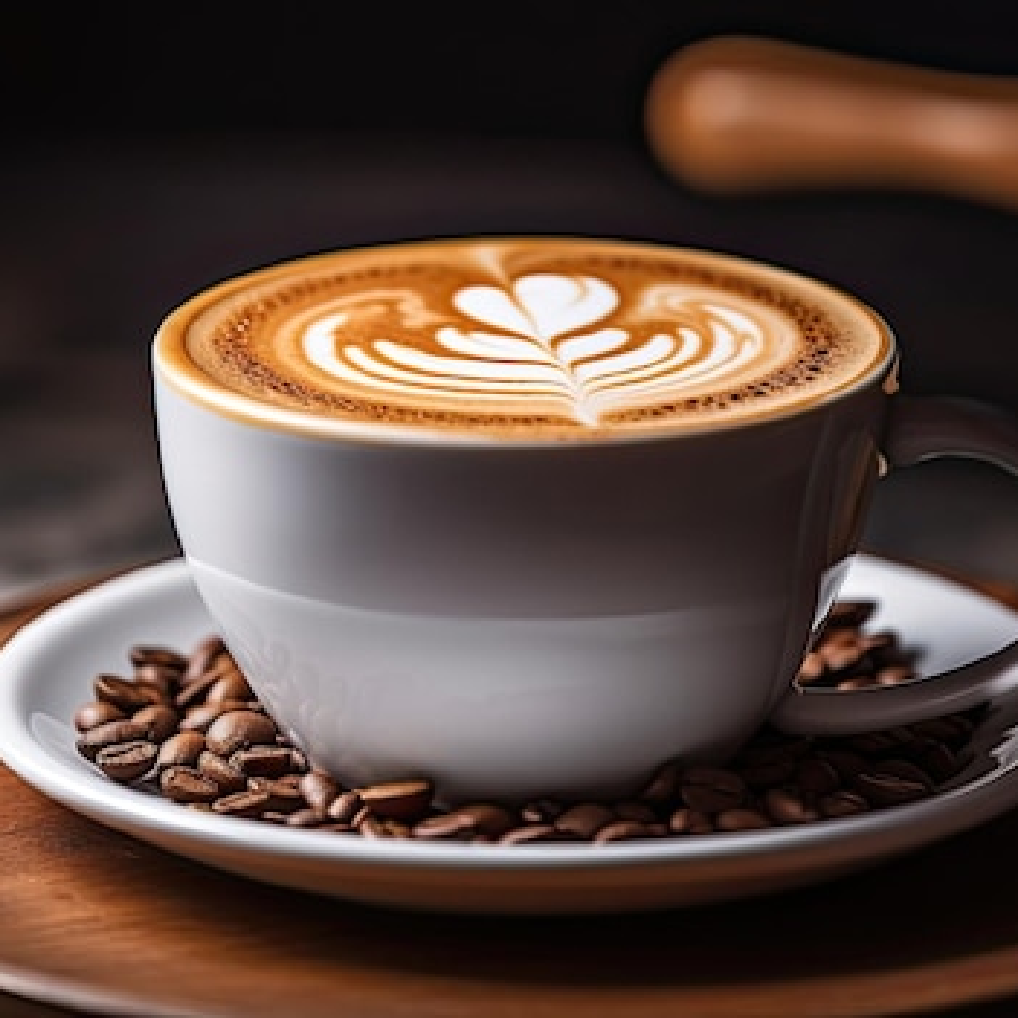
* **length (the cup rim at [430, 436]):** 9.7cm
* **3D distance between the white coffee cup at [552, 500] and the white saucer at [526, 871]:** 4.8cm
